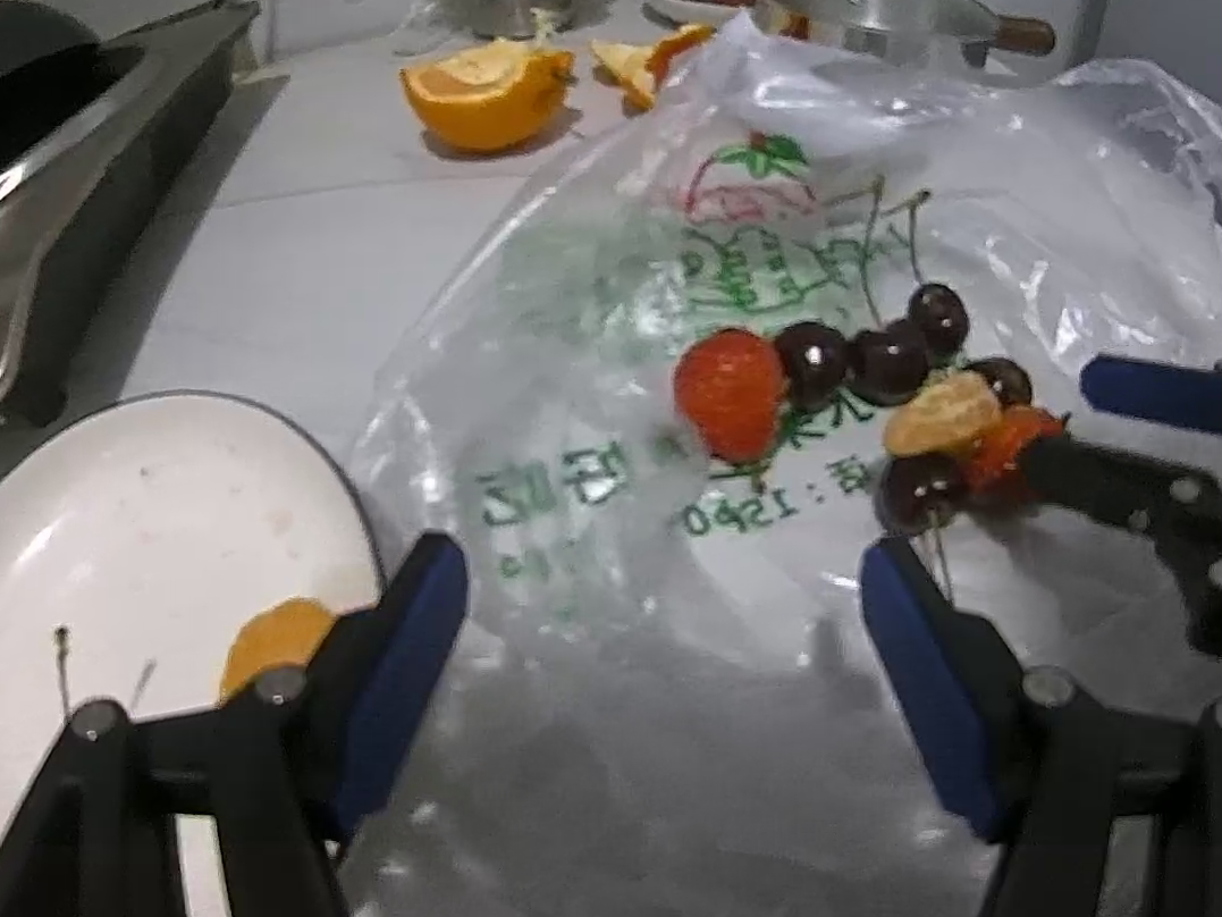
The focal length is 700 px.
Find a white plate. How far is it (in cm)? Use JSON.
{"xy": [161, 521], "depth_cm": 18.3}
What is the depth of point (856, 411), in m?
0.233
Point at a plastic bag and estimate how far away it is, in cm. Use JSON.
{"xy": [665, 792], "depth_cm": 14.4}
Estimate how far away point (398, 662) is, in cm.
8.5
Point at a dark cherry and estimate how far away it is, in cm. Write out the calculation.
Pixel: (817, 358)
Opposite edges: (804, 322), (827, 404)
Span in pixels = √((827 − 804)² + (404 − 322)²) = 85 px
Physical span ≈ 2.8 cm
Depth = focal length × physical span ÷ span in pixels = 700 × 2.8 ÷ 85 = 23.1 cm
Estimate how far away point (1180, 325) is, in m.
0.229
